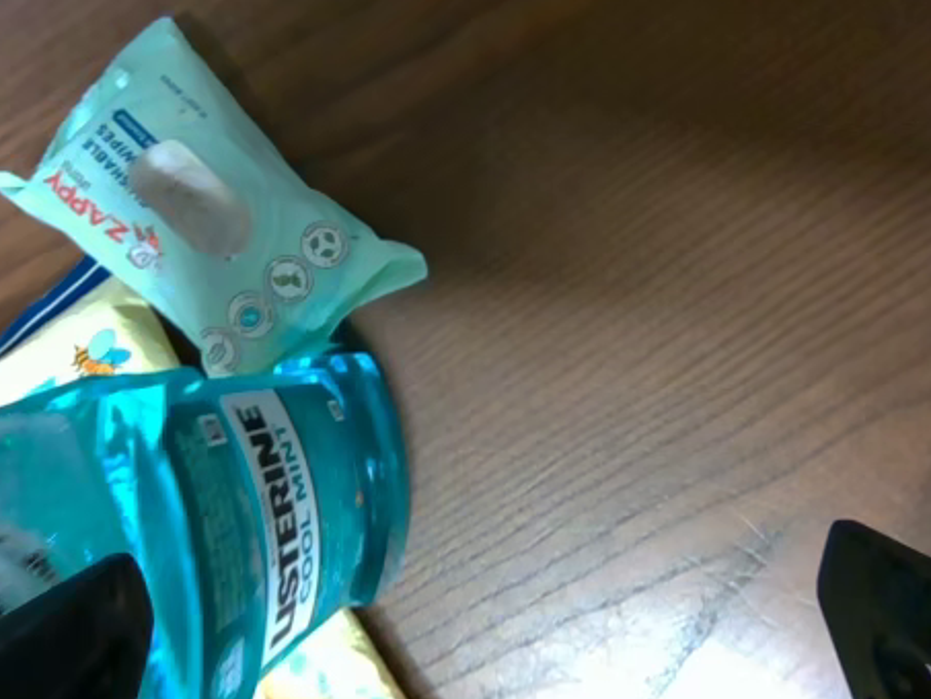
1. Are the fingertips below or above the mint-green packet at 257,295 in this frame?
below
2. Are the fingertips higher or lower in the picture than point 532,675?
higher
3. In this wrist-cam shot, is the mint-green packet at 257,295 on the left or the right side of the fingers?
left
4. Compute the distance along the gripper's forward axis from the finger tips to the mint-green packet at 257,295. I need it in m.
0.120 metres
